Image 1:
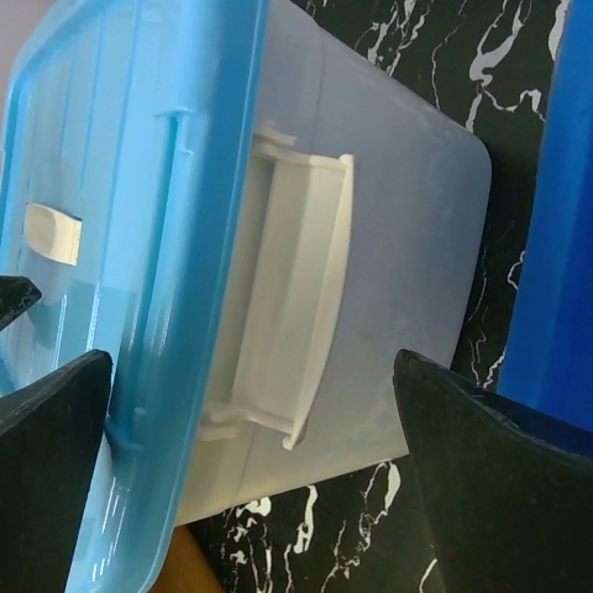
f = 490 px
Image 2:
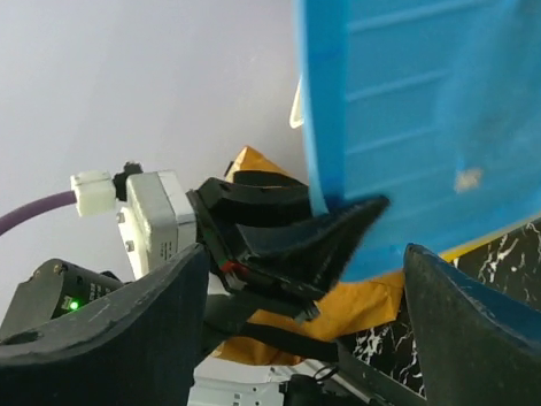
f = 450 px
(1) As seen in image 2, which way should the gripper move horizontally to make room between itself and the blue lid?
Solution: left
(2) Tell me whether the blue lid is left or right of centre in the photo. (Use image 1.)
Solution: left
